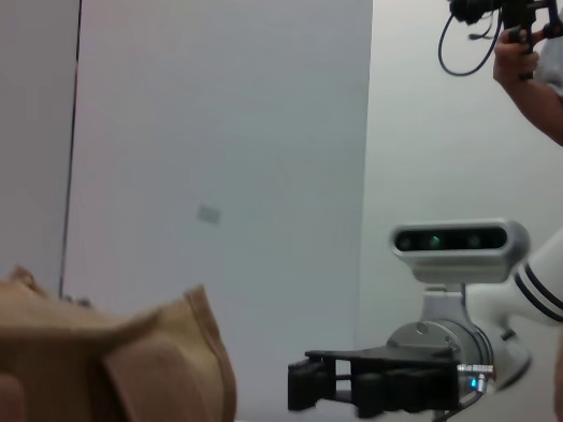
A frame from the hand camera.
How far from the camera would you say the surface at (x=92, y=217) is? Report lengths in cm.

90.1cm

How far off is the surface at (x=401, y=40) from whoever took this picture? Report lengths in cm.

199.8cm

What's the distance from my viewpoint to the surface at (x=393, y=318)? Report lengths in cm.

195.3cm

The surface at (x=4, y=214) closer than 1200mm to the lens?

yes

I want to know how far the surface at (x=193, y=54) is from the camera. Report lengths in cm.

87.6cm

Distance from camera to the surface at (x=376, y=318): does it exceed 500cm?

no

